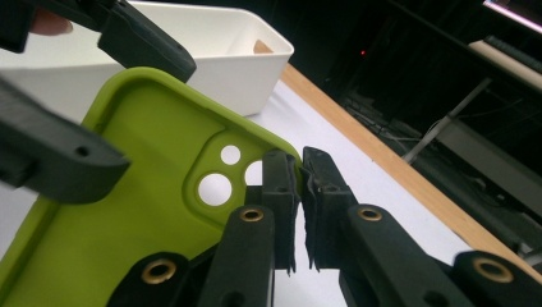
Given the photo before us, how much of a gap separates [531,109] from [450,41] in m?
0.948

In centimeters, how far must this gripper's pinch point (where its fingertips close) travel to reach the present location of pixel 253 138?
2.6

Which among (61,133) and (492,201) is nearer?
(61,133)

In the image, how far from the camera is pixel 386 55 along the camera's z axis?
179.5cm

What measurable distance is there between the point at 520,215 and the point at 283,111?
207.1 cm

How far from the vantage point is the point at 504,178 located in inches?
54.81

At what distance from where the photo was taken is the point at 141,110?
0.088 meters

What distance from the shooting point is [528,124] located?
1.465 m

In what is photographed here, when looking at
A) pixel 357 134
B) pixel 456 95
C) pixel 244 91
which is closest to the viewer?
pixel 244 91

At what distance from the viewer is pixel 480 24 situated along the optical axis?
59.33 inches

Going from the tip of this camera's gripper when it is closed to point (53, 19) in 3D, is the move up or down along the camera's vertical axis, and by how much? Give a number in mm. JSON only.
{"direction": "up", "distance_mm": 63}

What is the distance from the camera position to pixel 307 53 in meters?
1.533

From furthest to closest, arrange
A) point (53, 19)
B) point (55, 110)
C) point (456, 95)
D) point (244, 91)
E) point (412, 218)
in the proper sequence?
point (456, 95) > point (412, 218) > point (244, 91) > point (55, 110) > point (53, 19)

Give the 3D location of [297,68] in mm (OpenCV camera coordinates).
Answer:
(155, -493, 1616)

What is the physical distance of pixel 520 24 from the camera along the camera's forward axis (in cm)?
117.1

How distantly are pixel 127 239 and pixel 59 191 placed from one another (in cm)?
2.6

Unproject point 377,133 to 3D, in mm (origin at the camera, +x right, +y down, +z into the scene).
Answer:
(704, -128, 1822)

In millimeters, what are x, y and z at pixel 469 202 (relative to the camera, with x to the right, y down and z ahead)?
(1166, 290, 1613)

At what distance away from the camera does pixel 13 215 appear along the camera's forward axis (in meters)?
0.191

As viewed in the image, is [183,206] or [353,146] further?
[353,146]

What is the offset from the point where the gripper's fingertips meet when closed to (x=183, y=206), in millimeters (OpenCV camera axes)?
(-38, 11, -19)

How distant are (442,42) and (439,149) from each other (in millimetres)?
1144

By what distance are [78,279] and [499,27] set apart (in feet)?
6.561

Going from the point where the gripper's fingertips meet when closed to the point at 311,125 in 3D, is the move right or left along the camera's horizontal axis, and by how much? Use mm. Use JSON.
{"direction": "right", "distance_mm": 49}

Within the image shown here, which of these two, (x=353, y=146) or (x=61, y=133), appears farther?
(x=353, y=146)

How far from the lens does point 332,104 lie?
50.7 cm

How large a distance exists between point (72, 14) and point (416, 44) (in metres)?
1.927
